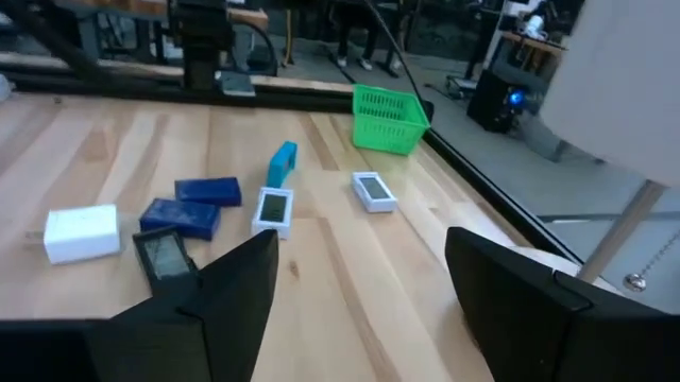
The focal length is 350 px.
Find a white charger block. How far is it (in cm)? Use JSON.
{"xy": [81, 238], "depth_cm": 25.4}
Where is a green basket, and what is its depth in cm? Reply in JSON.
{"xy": [384, 131], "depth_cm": 50.9}
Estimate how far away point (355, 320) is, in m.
0.266
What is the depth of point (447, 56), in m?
4.820
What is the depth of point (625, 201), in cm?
256.7
